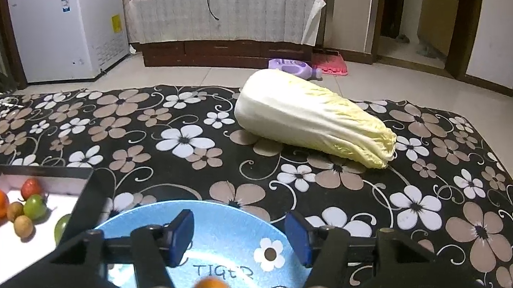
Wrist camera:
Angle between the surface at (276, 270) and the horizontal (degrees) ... 45°
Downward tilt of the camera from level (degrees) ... 37°
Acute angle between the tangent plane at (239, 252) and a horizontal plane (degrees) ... 33°
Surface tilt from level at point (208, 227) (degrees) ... 50°
